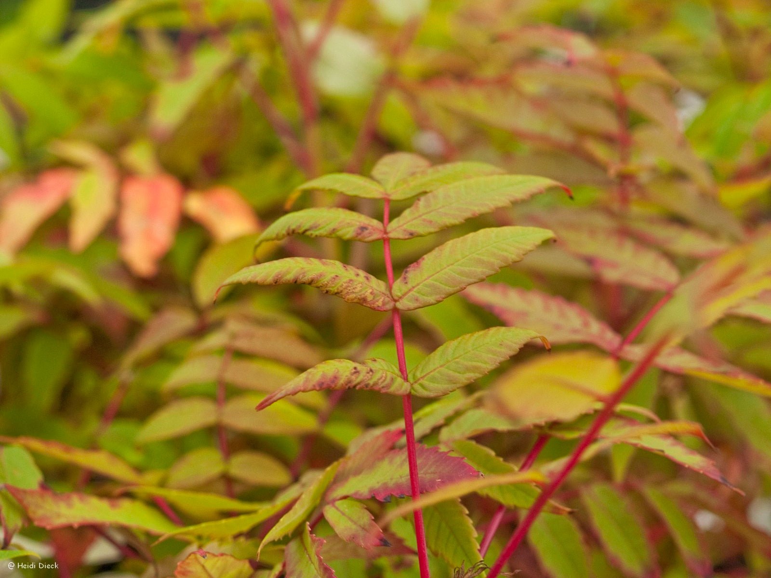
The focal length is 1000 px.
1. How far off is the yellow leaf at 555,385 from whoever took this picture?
27.1 cm, roughly.
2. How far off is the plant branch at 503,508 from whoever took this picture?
37.0 cm, roughly.
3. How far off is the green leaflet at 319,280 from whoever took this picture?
32.8 cm, roughly.
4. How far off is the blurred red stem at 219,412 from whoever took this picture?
46.2 cm, roughly.
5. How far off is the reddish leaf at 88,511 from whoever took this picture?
36.9 cm, roughly.
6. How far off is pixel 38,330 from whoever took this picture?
59.0 cm, roughly.
